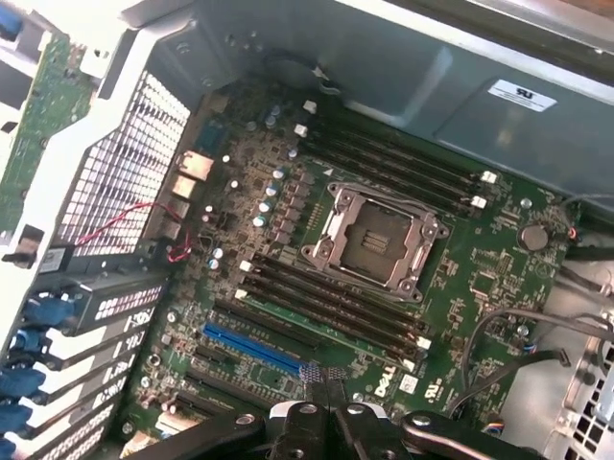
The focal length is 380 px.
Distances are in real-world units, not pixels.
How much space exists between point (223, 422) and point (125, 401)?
0.279 m

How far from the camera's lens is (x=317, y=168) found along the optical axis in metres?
0.309

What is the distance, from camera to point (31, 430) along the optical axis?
20.7 centimetres

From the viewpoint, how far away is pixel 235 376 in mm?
310

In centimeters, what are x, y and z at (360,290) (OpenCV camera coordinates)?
(4.3, 4.5, 30.4)

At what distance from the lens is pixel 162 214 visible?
11.69 inches

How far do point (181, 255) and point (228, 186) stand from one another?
7.0cm

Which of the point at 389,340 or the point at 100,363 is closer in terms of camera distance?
the point at 100,363

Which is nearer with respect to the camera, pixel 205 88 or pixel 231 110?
pixel 205 88

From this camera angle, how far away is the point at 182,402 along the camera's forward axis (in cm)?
30.2

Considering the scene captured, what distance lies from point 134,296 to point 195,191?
9.0 centimetres

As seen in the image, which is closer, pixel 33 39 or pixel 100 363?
pixel 100 363

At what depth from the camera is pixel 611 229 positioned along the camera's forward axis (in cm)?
31.0

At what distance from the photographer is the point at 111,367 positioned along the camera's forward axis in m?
0.272

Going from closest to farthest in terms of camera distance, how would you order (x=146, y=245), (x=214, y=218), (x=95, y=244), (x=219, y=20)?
(x=219, y=20) < (x=95, y=244) < (x=146, y=245) < (x=214, y=218)

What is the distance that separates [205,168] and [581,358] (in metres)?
0.341

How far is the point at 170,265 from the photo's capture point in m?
0.315

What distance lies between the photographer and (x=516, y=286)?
0.980 ft

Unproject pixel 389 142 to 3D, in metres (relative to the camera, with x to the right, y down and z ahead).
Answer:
(0.067, -0.074, 0.302)

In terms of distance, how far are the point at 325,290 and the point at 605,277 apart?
0.235 m

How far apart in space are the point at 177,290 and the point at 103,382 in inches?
3.32

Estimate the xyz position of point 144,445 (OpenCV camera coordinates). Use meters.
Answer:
(-0.128, 0.167, 0.296)

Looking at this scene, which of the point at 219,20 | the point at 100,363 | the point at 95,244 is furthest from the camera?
the point at 100,363
